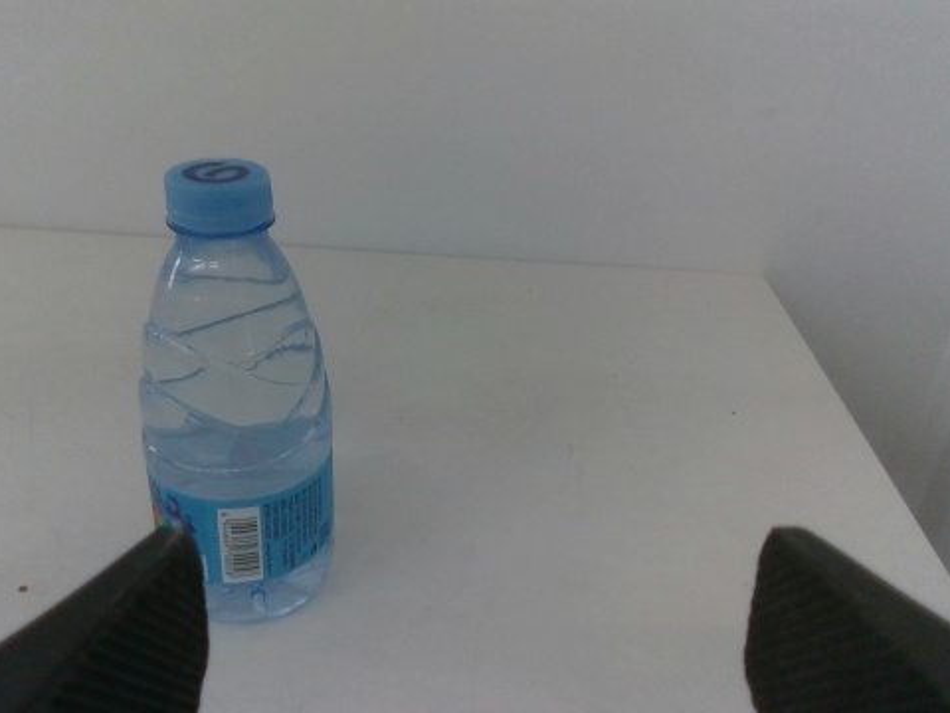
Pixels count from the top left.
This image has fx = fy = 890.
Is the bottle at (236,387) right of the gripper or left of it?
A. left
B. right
A
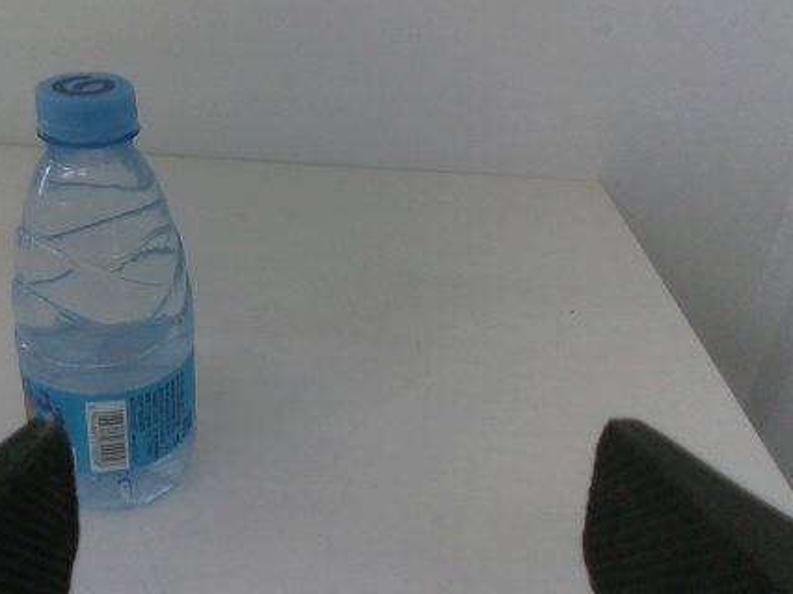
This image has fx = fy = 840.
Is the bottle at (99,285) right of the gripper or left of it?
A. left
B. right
A
